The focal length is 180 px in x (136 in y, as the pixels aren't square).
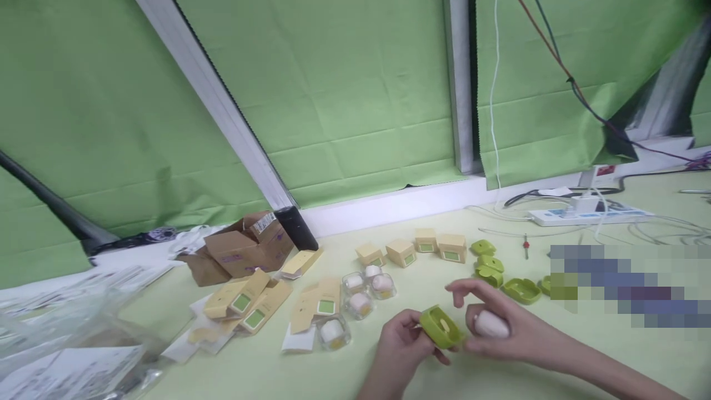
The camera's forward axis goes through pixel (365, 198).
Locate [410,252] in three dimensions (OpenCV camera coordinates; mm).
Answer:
(114, 181, 449)

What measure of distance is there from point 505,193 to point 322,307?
2.502 ft

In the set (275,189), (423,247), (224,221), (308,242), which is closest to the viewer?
(423,247)

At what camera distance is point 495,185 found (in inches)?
26.16

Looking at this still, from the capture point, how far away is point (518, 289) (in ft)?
1.07

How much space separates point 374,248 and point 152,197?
962mm

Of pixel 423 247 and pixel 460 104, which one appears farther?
pixel 460 104

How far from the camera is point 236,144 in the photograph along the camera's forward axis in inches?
23.06

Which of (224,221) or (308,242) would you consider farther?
(224,221)

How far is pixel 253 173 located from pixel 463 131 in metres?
0.77

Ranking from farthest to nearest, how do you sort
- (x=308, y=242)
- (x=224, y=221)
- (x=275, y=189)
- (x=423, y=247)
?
1. (x=224, y=221)
2. (x=275, y=189)
3. (x=308, y=242)
4. (x=423, y=247)

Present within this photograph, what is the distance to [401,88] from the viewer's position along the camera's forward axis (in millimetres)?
568

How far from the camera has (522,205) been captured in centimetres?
63.0

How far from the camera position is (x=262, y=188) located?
2.156ft

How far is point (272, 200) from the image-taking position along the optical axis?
2.236 ft

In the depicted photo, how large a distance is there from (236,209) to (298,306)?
2.086 ft

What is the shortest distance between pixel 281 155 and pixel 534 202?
93.3cm

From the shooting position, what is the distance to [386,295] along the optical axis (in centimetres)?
37.0

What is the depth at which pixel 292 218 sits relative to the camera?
0.52 meters

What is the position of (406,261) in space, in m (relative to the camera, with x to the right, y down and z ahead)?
(0.102, 0.212, 0.445)

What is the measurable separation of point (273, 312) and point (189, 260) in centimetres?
34.5

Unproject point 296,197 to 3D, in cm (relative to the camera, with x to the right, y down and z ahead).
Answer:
(-30.0, -0.2, 77.9)

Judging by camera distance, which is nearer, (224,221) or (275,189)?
(275,189)
